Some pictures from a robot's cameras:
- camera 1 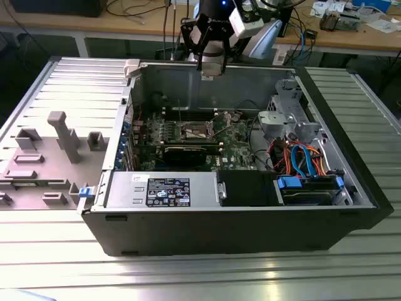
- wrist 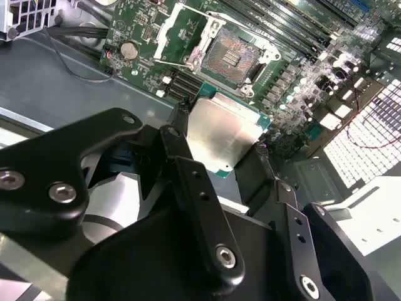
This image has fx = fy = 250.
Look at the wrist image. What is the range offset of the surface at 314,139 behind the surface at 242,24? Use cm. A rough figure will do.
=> 7 centimeters.
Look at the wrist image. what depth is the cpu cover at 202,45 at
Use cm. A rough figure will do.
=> 29 centimeters or so.
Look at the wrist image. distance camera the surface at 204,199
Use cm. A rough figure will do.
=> Approximately 8 centimeters.
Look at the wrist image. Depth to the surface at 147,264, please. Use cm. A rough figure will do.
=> It's about 6 centimeters away.
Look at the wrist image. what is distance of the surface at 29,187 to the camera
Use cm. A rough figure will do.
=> The camera is 6 centimeters from the surface at 29,187.
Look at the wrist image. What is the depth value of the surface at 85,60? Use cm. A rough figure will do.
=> Looks like 31 centimeters.
